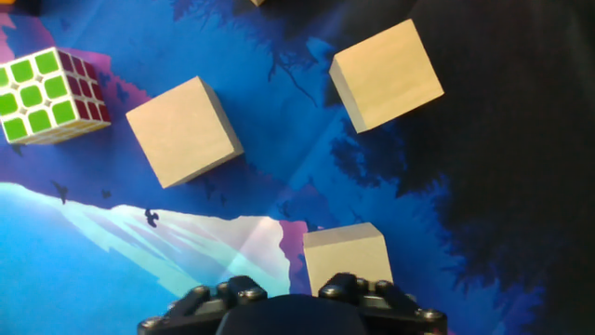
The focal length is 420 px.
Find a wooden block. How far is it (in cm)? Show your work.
Location: (346, 249)
Edge pixels: (307, 265), (385, 249)
Size in the image = sqrt((385 - 307)^2 + (265 - 249)^2) = 80 px
Real size ≈ 5.6 cm
Depth = focal length * real size / size in the image = 420 * 5.6 / 80 = 29.4 cm
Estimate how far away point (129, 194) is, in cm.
35.7
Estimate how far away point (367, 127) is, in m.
0.30
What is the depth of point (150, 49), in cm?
35.3
